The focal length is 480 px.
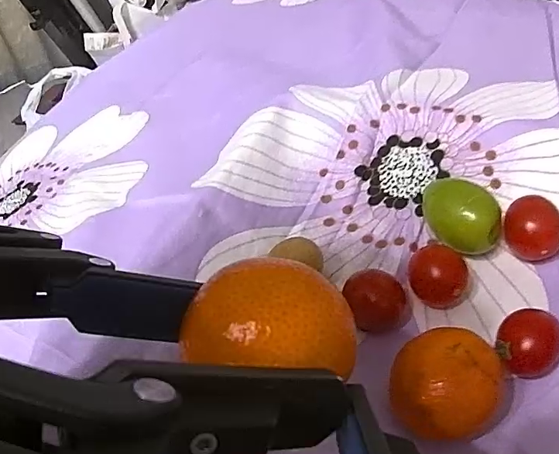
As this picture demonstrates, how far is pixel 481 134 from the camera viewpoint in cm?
24.9

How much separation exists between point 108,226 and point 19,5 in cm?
185.5

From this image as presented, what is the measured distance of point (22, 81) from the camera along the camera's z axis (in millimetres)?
1934

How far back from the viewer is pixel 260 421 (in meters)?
0.076

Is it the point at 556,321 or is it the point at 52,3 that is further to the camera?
the point at 52,3

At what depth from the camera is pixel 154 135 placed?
369 millimetres

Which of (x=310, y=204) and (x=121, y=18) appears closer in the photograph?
(x=310, y=204)

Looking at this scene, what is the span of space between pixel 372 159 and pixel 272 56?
0.202 metres

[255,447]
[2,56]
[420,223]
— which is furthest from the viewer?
[2,56]

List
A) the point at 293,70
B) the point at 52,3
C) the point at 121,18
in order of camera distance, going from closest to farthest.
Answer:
1. the point at 293,70
2. the point at 121,18
3. the point at 52,3

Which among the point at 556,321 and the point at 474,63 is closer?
the point at 556,321

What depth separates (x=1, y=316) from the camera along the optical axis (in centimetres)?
10.9

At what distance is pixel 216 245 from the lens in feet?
0.784

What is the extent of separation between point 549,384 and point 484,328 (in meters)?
0.040

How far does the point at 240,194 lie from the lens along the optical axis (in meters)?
0.259

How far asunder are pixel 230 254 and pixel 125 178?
142 mm

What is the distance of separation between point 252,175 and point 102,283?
0.158 m

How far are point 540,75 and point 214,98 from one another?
0.845 feet

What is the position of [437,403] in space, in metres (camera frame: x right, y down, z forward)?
(0.053, 0.058, 0.145)

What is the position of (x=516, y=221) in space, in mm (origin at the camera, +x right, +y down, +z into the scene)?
(112, -5, 207)

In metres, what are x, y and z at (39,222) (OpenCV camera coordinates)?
(-0.179, -0.007, 0.326)

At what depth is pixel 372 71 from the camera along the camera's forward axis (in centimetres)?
34.5

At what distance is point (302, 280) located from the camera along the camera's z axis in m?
0.111
